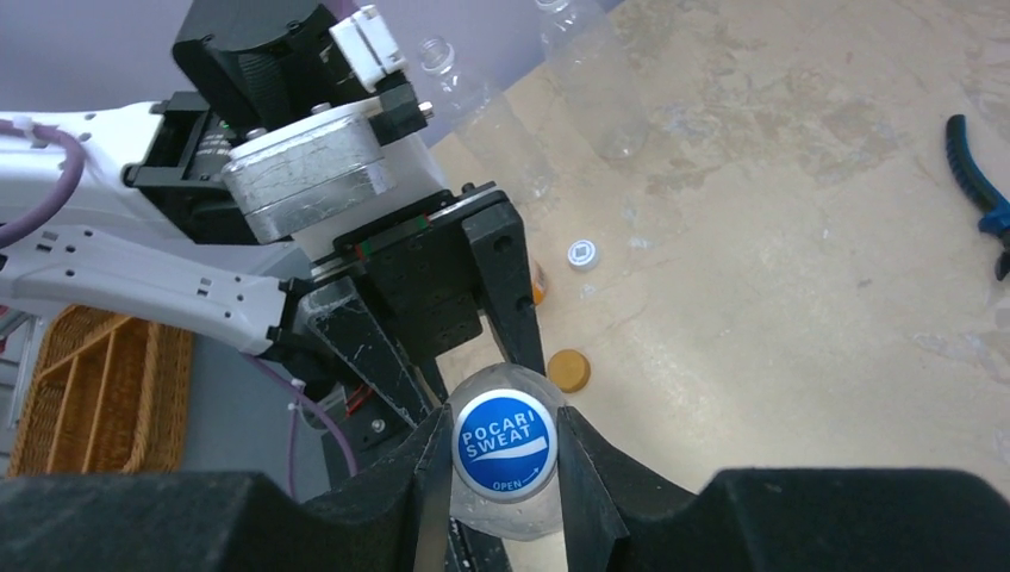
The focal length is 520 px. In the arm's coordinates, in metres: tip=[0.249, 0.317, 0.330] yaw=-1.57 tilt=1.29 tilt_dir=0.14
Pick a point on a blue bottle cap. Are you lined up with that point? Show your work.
Blue bottle cap: pixel (503, 434)
Going straight down, the gripper lands at: (690, 522)
Gap right in the image ≈ 0.009 m, after correcting for the viewing angle (in raw pixels, the point is left of the landing spot)
Gap up in the image ≈ -0.009 m, after correcting for the viewing angle (in raw pixels, the point is above the landing spot)
Image right, in the arm's axes = (cos(yaw), sin(yaw)) = (cos(-1.57), sin(-1.57)) = (0.001, -1.000)
Image up, in the arm's axes = (-sin(yaw), cos(yaw)) = (1.000, 0.001)
Move = gap right * image right + gap up * image up = 0.009 * (0.001, -1.000) + (-0.009) * (1.000, 0.001) = (-0.009, -0.009) m
New position = tip + move = (0.249, 0.317) + (-0.009, -0.009) = (0.240, 0.308) m
Distance to move = sqrt((-0.009)^2 + (-0.009)^2) = 0.013 m
Lined up (within 0.02 m)? 0.013 < 0.02, so yes
